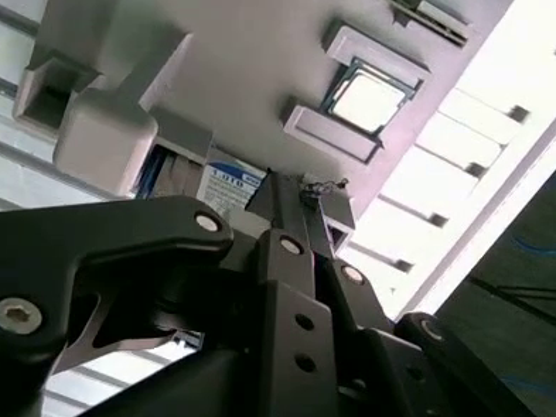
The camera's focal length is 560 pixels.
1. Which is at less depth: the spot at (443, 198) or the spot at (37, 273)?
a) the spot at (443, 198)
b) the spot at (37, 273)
b)
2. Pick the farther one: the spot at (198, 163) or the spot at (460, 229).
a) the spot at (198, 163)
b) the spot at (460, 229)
b)
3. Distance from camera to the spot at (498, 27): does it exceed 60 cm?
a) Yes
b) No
b)
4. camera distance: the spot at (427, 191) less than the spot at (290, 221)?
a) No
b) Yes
a)
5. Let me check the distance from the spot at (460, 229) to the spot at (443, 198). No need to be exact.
3 cm.
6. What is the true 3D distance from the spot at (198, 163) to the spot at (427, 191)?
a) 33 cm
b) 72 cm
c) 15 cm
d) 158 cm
c)
